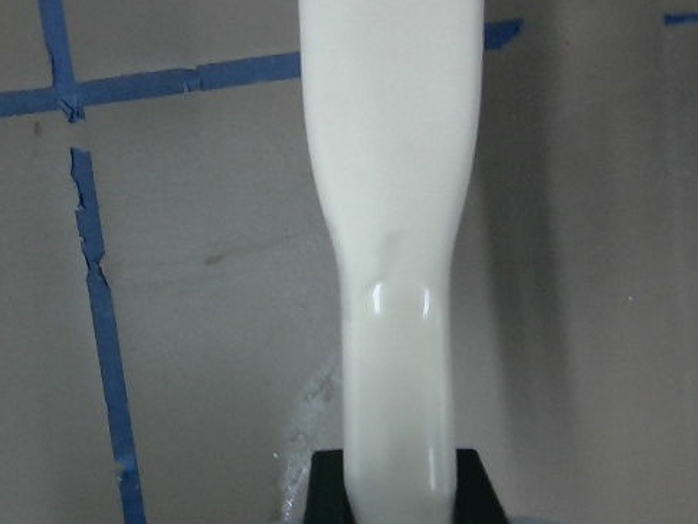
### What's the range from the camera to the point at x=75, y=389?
Roughly 29.7 cm

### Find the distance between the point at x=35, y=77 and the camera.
Roughly 28.1 cm

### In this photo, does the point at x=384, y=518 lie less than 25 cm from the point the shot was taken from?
Yes

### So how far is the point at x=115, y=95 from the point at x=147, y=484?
Roughly 17.2 cm

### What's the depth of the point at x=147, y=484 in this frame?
Roughly 30.2 cm

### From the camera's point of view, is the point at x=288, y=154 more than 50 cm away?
No

